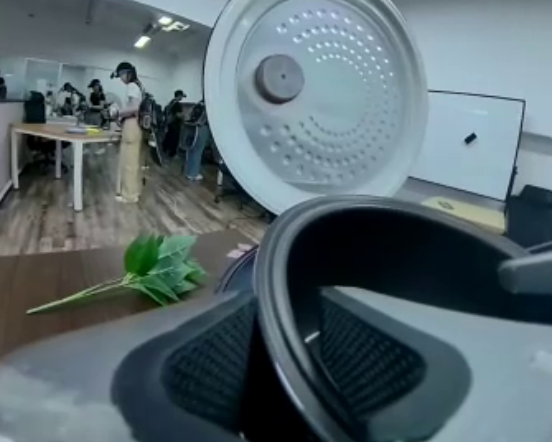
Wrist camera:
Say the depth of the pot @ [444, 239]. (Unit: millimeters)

202 mm

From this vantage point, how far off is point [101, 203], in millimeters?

2387 mm

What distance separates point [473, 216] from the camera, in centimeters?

153.0 cm

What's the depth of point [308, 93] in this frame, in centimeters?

21.1 cm

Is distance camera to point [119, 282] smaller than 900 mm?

Yes

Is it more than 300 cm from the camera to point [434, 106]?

No

